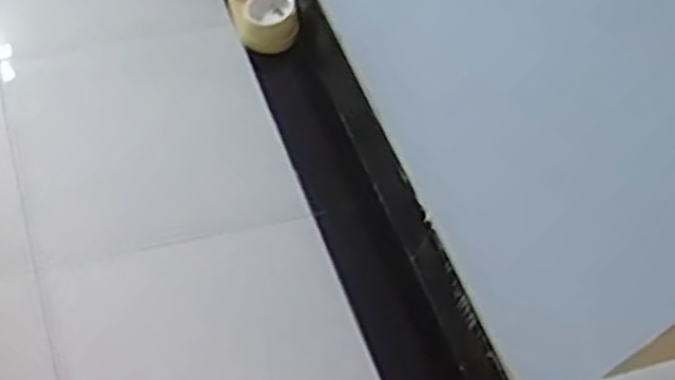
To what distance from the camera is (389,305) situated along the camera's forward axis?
6.506ft

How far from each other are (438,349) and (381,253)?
0.878 feet

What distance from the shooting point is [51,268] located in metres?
1.585

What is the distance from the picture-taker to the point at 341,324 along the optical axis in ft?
5.565

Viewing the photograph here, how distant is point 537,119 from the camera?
1040 mm

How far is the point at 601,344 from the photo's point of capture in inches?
42.63

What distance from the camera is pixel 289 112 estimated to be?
2.059 meters

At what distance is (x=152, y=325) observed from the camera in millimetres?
1638

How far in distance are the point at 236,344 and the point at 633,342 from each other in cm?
85.8

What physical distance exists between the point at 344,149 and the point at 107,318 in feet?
2.401

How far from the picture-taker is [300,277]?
1.721 metres

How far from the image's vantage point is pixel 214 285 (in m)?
1.689

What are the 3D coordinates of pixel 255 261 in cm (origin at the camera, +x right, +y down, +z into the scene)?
(-17.8, 15.6, 171.4)

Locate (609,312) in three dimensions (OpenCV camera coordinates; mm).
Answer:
(316, 154, 1047)

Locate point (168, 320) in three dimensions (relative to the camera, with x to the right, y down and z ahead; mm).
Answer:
(-362, 282, 1656)

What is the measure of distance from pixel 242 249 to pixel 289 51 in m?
0.685
